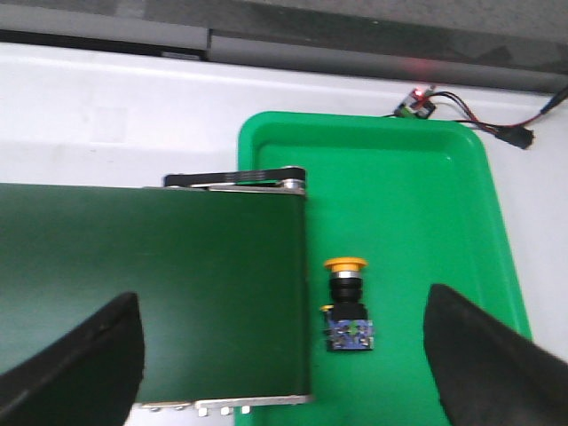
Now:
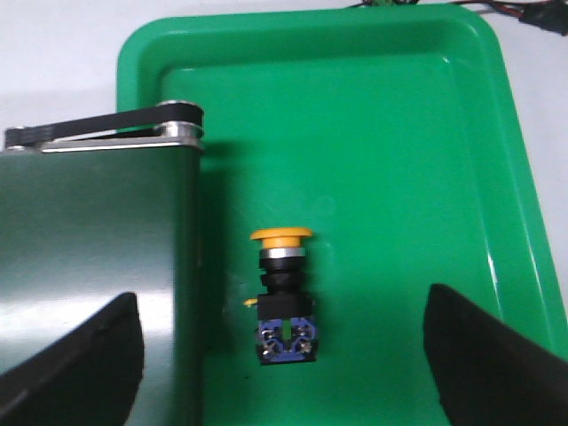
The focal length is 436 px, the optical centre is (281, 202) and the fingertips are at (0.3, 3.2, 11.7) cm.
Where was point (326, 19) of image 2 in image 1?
[371, 122]
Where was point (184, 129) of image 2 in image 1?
[297, 184]
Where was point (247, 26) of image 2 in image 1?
[320, 122]
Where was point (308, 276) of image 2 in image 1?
[363, 293]
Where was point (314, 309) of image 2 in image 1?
[368, 315]
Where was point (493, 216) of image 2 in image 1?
[481, 262]
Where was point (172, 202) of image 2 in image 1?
[291, 231]
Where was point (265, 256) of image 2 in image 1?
[335, 277]
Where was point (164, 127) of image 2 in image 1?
[284, 182]
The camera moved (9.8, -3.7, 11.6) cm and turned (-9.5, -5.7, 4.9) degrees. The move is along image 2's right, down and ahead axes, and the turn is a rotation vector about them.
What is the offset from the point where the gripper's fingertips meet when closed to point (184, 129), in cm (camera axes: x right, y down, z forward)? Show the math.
Match in image 1: (297, 184)
Lens distortion: small
Without the rotation = (297, 184) rotated by (9.5, 5.7, -4.9) degrees = (337, 107)
Disparity in x = 337 - 184 = 153 px
Pixels from centre = 337 - 281 = 56 px
Depth = (focal length * move right - pixels from centre * move ahead) / disparity = (436 * 9.8 - 56 * 11.6) / 153 = (4272.8 - 649.6) / 153 = 3623.2 / 153 = 23.7 cm
Right of the camera = (x - centre x) * depth / focal length = (184 - 281) * 23.7 / 436 = -5.3 cm
Down from the camera = (y - centre y) * depth / focal length = (129 - 202) * 23.7 / 436 = -4.0 cm
From the fingertips = (right, down, depth) - fingertips = (-5.3, -4.0, 23.7) - (0.3, 3.2, 11.7) = (-5.6, -7.2, 12.0) cm
Between the fingers? no
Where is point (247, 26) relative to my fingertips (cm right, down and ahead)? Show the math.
Match in image 1: (320, 122)
Lens distortion: small
Without the rotation = (320, 122) rotated by (9.5, 5.7, -4.9) degrees = (357, 37)
Disparity in x = 357 - 247 = 110 px
Pixels from centre = 357 - 281 = 76 px
Depth = (focal length * move right - pixels from centre * move ahead) / disparity = (436 * 9.8 - 76 * 11.6) / 110 = (4272.8 - 881.6) / 110 = 3391.2 / 110 = 30.8 cm
Right of the camera = (x - centre x) * depth / focal length = (247 - 281) * 30.8 / 436 = -2.4 cm
Down from the camera = (y - centre y) * depth / focal length = (26 - 202) * 30.8 / 436 = -12.4 cm
From the fingertips = (right, down, depth) - fingertips = (-2.4, -12.4, 30.8) - (0.3, 3.2, 11.7) = (-2.7, -15.6, 19.1) cm
Between the fingers? no
